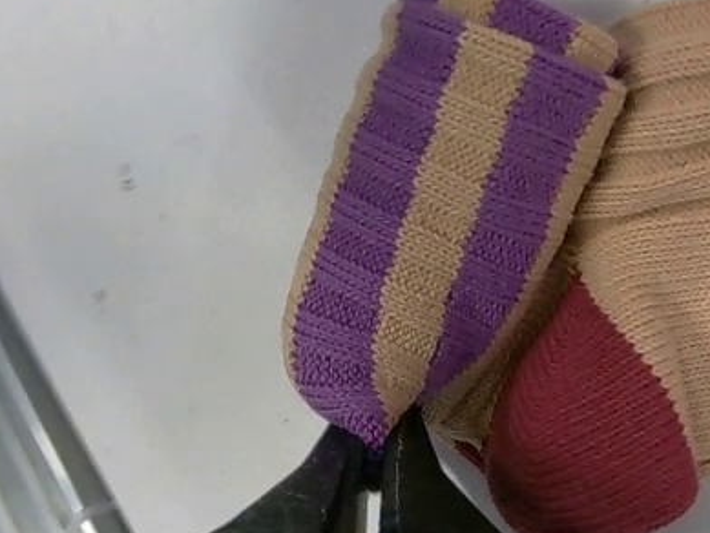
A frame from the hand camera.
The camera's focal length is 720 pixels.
Q1. Guess how far the surface at (588, 495) is from the lens. Use centimeters. Answer in a sentence.
A1. Its depth is about 11.3 centimeters.

Q2. how far the surface at (170, 256) from the surface at (431, 311)
Use centimeters. Tell me briefly.
A2. Roughly 12.0 centimeters in a straight line.

Q3. is the camera less than 20 centimeters away from the surface at (597, 53)
A3. Yes

Q4. Depth to the surface at (431, 311), please. Use centimeters. Tell me briefly.
A4. 11.9 centimeters.

